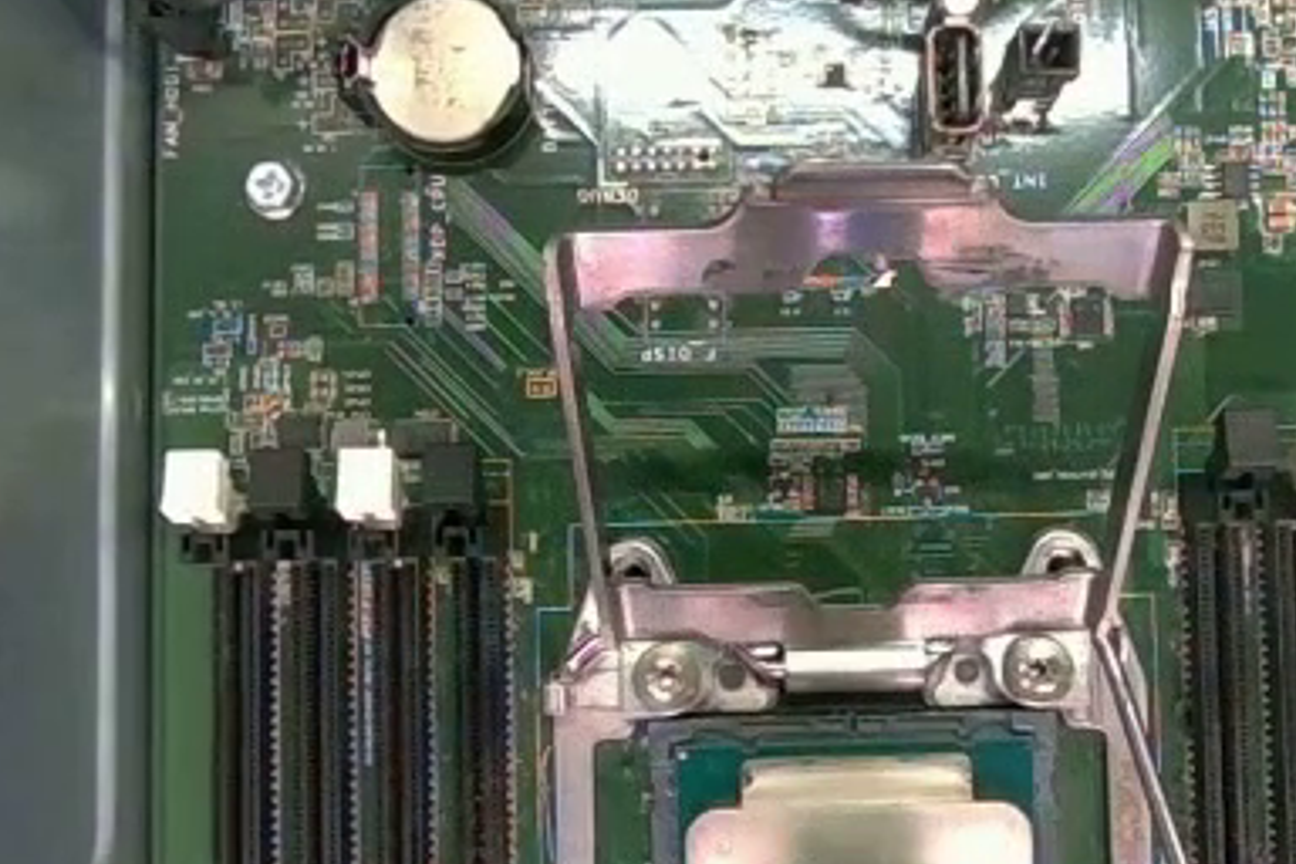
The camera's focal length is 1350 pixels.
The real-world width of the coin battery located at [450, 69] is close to 22mm.
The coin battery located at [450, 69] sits 172mm from the camera.
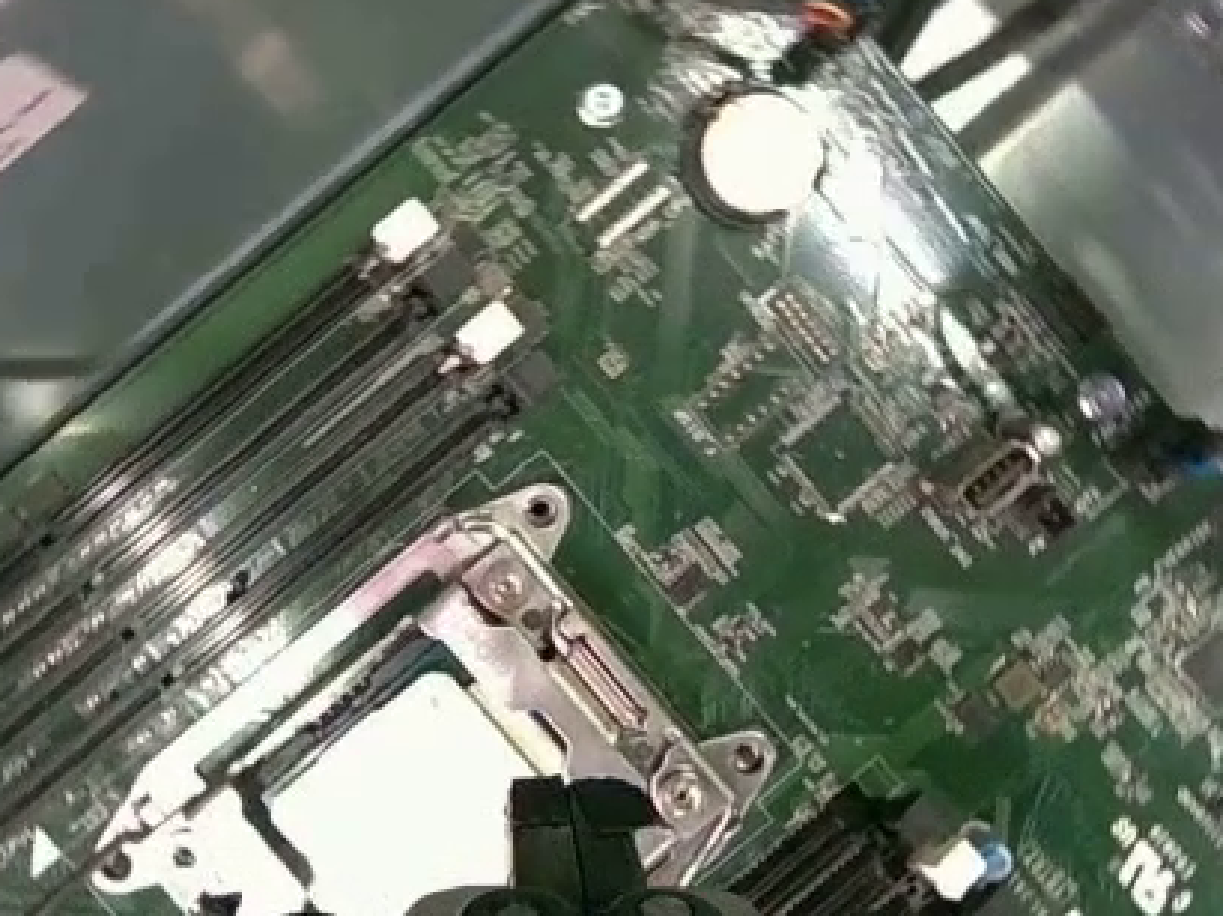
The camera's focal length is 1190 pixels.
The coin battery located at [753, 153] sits 196mm from the camera.
